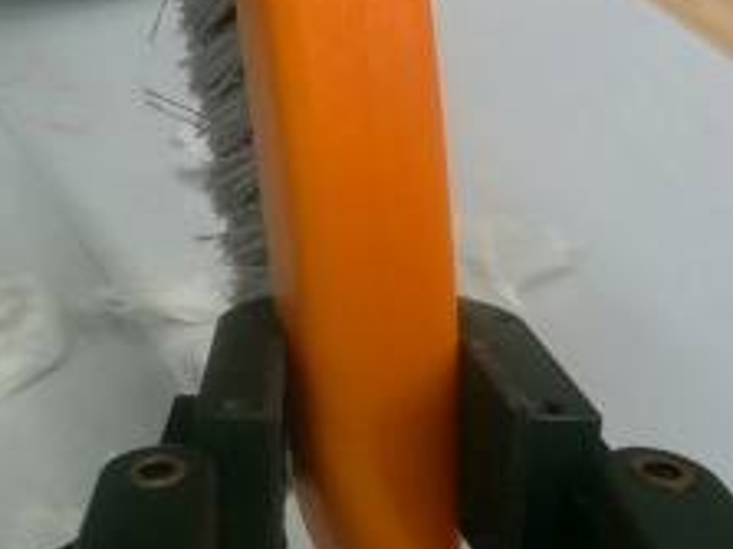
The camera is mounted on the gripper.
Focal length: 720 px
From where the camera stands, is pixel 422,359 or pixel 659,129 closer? Pixel 422,359.
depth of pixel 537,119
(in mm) 316 millimeters.
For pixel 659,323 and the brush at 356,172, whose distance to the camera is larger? Pixel 659,323.
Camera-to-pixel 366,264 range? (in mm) 85 millimeters.
